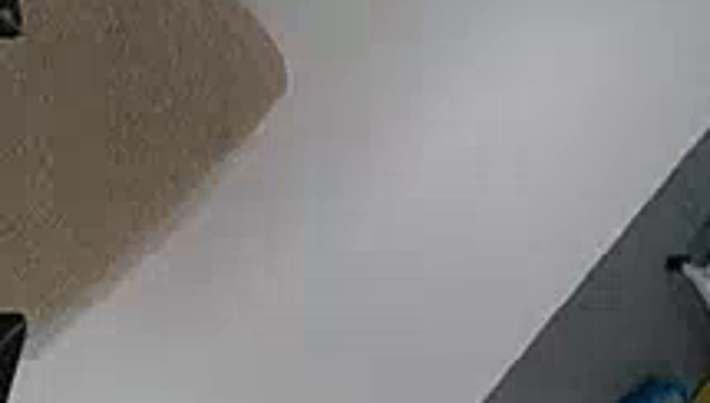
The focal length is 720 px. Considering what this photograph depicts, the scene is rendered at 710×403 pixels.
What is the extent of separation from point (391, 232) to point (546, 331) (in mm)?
1403

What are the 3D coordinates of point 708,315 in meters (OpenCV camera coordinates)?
(0.935, 0.301, 2.012)

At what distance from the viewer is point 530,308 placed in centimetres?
43.2

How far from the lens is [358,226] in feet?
1.170

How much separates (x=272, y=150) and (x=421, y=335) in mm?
139

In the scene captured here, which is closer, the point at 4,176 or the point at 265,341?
the point at 4,176

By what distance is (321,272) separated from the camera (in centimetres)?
35.1

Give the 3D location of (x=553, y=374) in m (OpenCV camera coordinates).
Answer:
(0.453, 0.400, 1.727)

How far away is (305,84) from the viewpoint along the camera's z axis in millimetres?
324

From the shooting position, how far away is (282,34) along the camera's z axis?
12.33 inches

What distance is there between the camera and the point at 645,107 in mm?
446

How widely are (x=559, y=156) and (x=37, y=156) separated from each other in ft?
0.947

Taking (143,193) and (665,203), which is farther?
(665,203)

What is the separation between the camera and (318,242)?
34.7 centimetres

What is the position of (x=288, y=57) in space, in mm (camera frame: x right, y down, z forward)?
(-30, -64, 318)

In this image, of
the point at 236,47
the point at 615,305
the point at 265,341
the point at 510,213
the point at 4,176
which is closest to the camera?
the point at 4,176

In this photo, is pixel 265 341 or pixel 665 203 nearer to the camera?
pixel 265 341

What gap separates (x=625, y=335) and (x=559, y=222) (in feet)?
5.063

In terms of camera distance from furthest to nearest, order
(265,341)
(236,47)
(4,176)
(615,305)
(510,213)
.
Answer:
(615,305), (510,213), (265,341), (236,47), (4,176)

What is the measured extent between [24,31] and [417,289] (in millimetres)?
236

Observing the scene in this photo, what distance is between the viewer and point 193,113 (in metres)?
0.258

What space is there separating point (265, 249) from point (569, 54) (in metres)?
0.203

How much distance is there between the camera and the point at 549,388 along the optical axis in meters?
1.733
